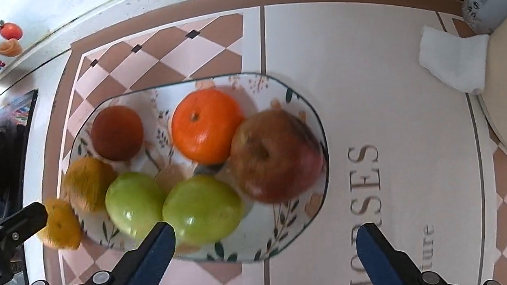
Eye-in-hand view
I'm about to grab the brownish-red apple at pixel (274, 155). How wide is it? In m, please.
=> 0.063 meters.
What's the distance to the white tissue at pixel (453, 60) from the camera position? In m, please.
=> 0.203 meters.
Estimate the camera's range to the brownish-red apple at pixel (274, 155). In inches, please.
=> 6.1 inches.
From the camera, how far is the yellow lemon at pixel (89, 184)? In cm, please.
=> 18.8 centimeters.
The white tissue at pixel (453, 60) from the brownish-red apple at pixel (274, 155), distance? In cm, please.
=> 23.2 centimeters.
